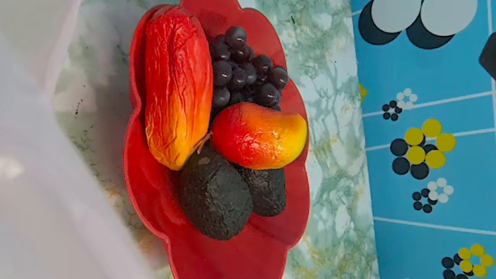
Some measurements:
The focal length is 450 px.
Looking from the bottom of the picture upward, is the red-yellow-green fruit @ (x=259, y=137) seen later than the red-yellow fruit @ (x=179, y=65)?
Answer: No
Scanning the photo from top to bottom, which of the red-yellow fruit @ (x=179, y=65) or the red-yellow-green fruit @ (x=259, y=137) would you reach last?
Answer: The red-yellow-green fruit
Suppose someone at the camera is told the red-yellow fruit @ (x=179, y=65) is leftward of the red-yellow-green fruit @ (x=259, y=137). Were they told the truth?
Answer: Yes
